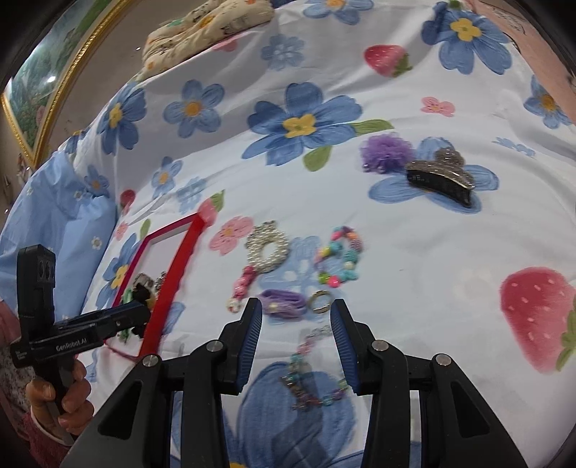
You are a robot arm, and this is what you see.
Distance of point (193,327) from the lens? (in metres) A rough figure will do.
0.24 m.
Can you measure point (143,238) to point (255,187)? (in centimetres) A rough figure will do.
39 cm.
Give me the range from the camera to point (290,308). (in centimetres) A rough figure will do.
19 cm.
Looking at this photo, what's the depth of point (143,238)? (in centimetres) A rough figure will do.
52 cm.
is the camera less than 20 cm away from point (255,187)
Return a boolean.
False
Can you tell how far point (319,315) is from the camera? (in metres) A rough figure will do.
0.19 m.
